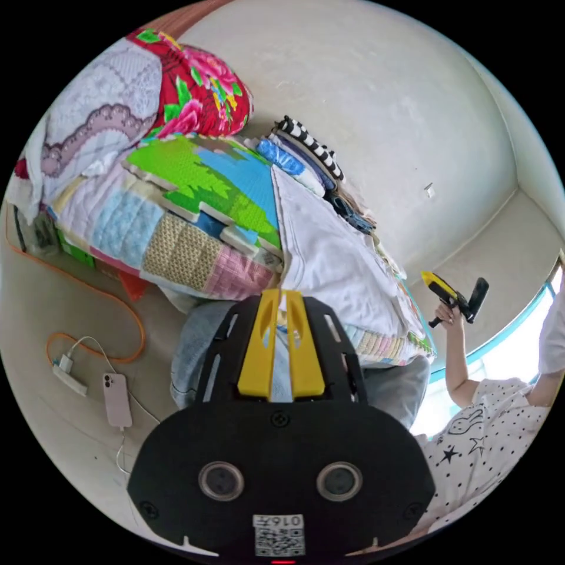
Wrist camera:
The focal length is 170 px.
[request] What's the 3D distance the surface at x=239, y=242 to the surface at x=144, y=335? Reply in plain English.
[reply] Approximately 66.1 centimetres.
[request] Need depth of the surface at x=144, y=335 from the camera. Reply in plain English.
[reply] Approximately 51.8 centimetres.
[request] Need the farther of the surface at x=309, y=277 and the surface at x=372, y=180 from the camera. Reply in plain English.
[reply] The surface at x=372, y=180, by depth.
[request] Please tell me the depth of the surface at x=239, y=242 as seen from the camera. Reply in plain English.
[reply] Close to 19.4 centimetres.
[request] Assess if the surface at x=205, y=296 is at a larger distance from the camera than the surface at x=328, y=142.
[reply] no
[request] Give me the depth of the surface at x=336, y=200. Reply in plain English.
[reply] Approximately 79.9 centimetres.
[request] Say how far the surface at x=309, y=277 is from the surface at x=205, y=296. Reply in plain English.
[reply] 15.9 centimetres
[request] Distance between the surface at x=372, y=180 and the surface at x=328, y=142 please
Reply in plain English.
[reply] Just about 45.1 centimetres.
